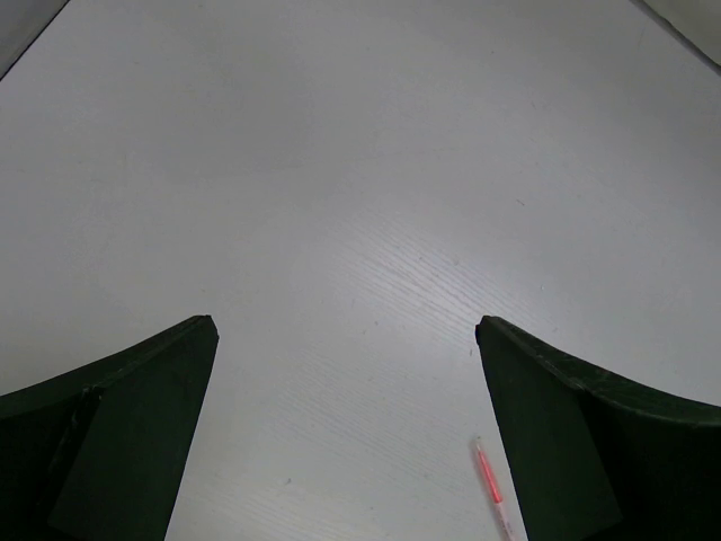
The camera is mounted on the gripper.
- The spot at <7, 248> and the spot at <500, 250>: which one is nearer to the camera? Answer in a sentence.
- It looks like the spot at <7, 248> is nearer.
- how far away is the spot at <113, 299> from the spot at <121, 193>
In millimetres, please. Answer in a sentence.
- I get 78 mm.
- Give the depth of the spot at <139, 478> relative to the camera. In millimetres, please. Tell me briefly.
- 99 mm from the camera.
- Is it the case that the spot at <505, 244> is closer to the camera than the spot at <121, 193>? Answer yes or no.
- No
- Please determine whether the spot at <113, 299> is closer to the camera than the spot at <463, 346>. Answer yes or no.
- Yes
- For the log: distance between the spot at <463, 346> and the spot at <505, 244>? In millimetres, please. Answer in a sentence.
- It's about 102 mm.
